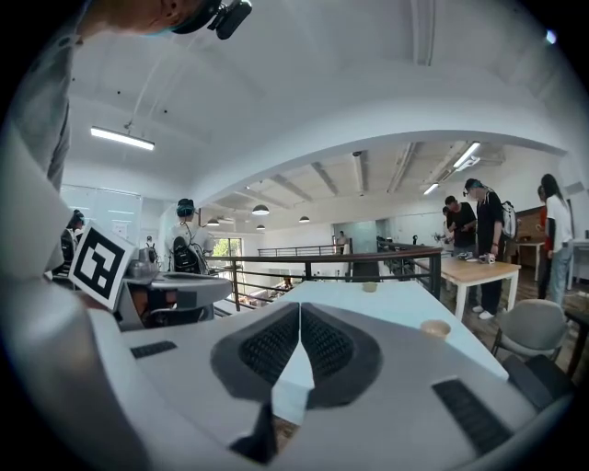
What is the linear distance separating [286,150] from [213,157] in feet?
6.576

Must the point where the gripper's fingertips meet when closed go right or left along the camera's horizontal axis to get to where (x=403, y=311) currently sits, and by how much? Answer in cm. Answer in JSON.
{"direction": "right", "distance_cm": 52.2}

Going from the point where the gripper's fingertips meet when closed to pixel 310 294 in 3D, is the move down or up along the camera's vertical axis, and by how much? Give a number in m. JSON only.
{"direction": "down", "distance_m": 0.371}

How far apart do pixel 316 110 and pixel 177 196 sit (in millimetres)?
3613

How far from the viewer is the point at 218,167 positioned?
229.5cm

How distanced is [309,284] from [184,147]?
4126 mm

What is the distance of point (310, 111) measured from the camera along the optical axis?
1.447 meters

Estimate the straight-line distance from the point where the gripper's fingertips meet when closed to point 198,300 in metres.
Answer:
0.113

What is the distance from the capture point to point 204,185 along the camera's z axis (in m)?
2.502

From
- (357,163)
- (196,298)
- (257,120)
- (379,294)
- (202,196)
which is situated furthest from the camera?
(357,163)

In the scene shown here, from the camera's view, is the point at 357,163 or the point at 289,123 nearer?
the point at 289,123

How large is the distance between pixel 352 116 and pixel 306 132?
0.578 meters

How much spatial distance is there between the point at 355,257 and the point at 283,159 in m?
1.380

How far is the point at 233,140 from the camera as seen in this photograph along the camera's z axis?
2.152 meters

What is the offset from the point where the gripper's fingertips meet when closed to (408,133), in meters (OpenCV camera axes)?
(1.062, -1.049, 0.858)

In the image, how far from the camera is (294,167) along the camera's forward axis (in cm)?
167.9

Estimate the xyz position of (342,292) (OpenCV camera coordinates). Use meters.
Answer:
(0.306, 0.411, 0.931)

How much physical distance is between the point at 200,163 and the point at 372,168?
17.160 feet

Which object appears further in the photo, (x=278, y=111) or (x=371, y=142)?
(x=278, y=111)

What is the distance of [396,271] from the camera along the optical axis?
10.502ft

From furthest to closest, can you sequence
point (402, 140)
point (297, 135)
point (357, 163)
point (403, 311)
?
1. point (357, 163)
2. point (297, 135)
3. point (402, 140)
4. point (403, 311)

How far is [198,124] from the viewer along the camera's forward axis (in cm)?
205.0

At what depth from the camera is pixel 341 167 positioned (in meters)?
4.538

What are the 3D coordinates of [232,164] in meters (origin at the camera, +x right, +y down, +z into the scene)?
(-1.154, -1.220, 2.079)

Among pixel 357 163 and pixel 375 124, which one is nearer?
pixel 375 124

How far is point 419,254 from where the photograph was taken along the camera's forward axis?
0.981 metres

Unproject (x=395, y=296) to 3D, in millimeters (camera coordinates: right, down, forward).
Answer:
(594, 382, 727)
